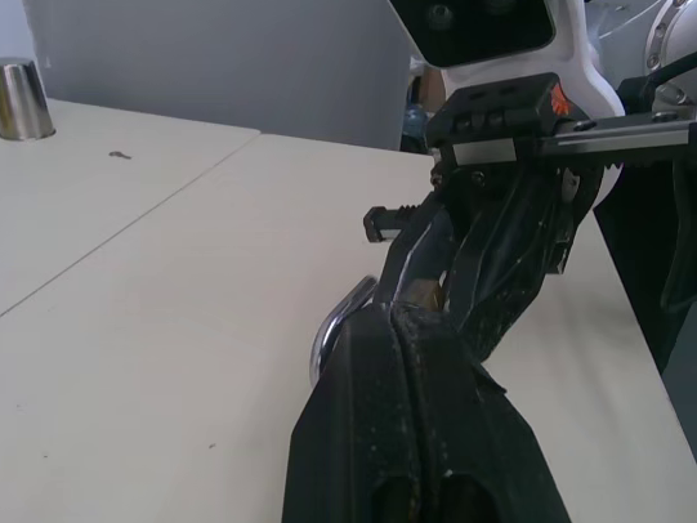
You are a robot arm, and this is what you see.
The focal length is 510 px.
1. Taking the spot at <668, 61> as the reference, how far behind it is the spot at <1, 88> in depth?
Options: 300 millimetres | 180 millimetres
300 millimetres
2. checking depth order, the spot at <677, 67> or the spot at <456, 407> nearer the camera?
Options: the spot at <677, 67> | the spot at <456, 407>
the spot at <456, 407>
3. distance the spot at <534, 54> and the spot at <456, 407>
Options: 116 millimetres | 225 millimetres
116 millimetres
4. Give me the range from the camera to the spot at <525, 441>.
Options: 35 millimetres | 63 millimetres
63 millimetres
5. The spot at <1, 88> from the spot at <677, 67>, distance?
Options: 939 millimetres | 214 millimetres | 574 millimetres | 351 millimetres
574 millimetres
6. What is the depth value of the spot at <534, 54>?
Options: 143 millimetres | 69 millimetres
143 millimetres
